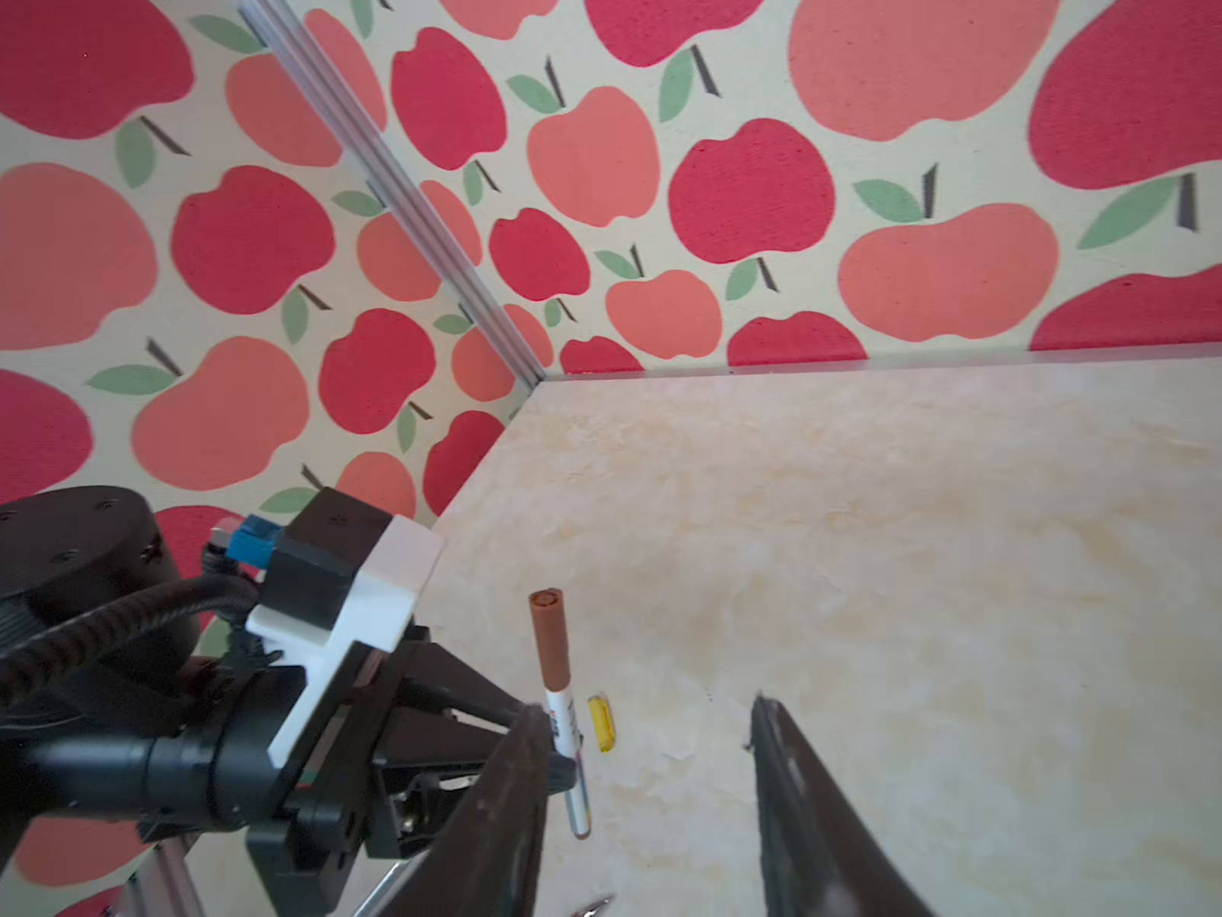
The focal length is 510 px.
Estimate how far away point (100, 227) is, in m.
0.533
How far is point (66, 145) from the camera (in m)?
0.512
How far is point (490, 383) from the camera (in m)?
0.912
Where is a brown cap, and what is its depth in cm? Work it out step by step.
Position in the image: (546, 603)
Edge pixels: (545, 590), (557, 690)
Apparent size = √((557 − 545)² + (690 − 590)²) = 101 px
Actual size ≈ 3.8 cm
Distance from the camera = focal length × actual size / apparent size = 510 × 3.8 / 101 = 19.2 cm
